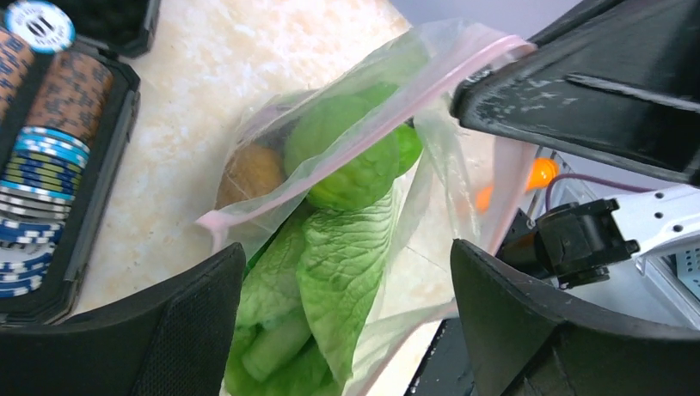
the spot at (505, 202) range from camera: 0.16 meters.
viewer distance to the spot at (337, 32): 0.54 meters.
real distance the spot at (583, 314) to the spot at (462, 67): 0.08 meters.
sensor-to-spot at (206, 31) distance: 0.43 meters.
